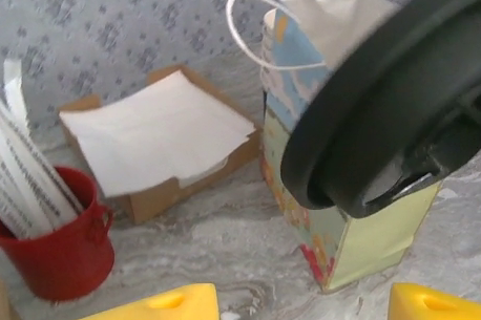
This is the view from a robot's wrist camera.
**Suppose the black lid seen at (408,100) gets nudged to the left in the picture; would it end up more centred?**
Yes

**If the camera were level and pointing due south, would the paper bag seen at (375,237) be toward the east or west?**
West

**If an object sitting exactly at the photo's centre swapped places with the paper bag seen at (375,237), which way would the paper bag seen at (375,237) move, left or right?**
Left

